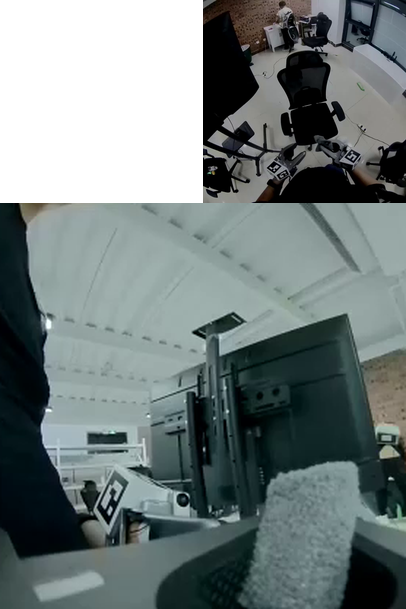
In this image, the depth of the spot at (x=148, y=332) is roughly 3.1 metres.
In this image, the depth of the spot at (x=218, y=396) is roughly 0.9 metres.
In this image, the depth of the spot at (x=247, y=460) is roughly 0.9 metres.
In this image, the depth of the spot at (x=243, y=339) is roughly 3.0 metres.
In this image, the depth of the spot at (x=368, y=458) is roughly 0.6 metres.
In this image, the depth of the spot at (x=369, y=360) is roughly 2.8 metres.
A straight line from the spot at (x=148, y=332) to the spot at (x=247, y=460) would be 2.7 metres long.
